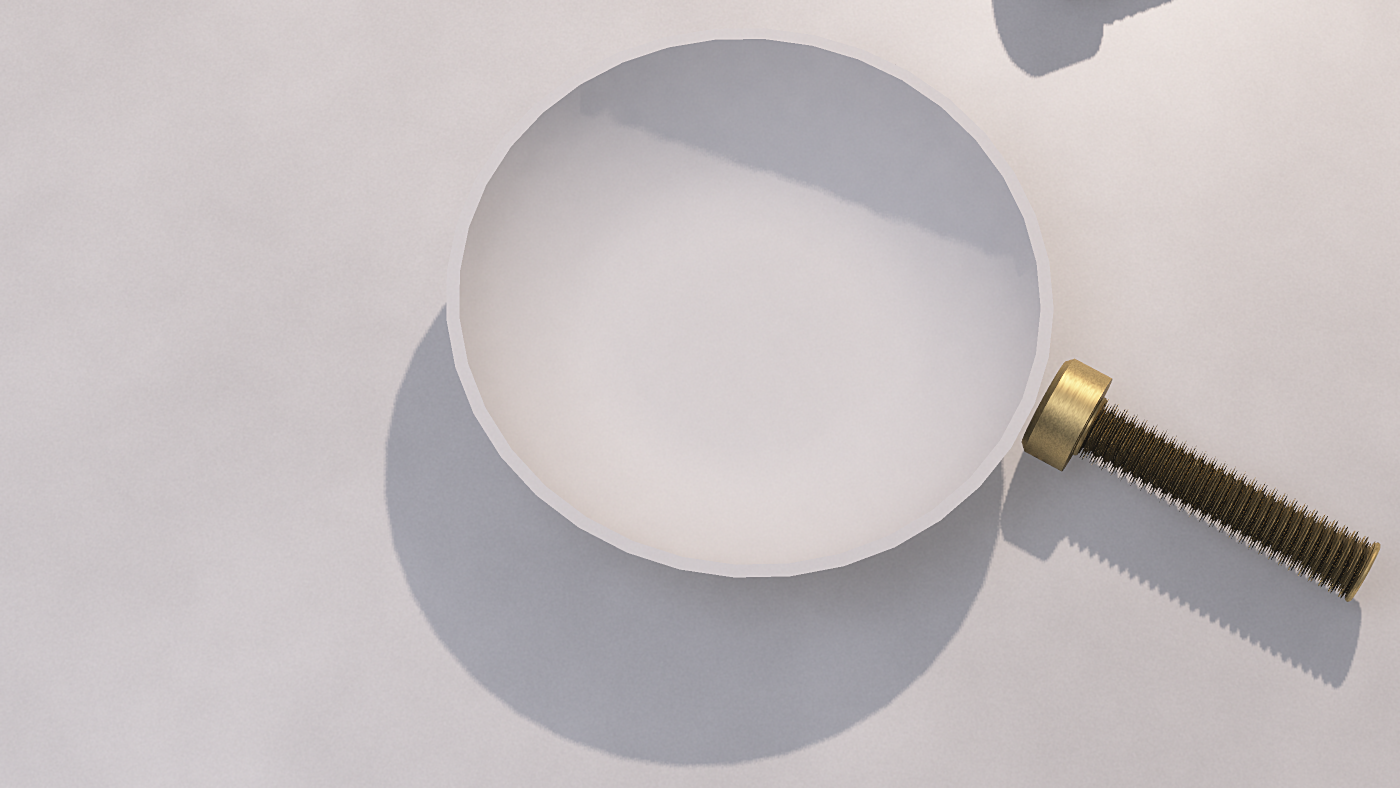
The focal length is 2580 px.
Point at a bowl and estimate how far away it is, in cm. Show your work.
Location: (749, 302)
Edge pixels: (447, 302), (1052, 302)
Apparent size = 1052 - 447 = 605 px
Physical size ≈ 13.9 cm
Depth = focal length × physical size / apparent size = 2580 × 13.9 / 605 = 59.3 cm
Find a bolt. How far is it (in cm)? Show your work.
Location: (1190, 479)
Edge pixels: (1041, 400), (1366, 575)
Apparent size = √((1366 - 1041)² + (575 - 400)²) = 369 px
Physical size ≈ 8.3 cm
Depth = focal length × physical size / apparent size = 2580 × 8.3 / 369 = 58.0 cm
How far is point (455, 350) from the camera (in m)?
0.587
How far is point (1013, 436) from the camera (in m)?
0.582
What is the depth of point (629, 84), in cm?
62.2
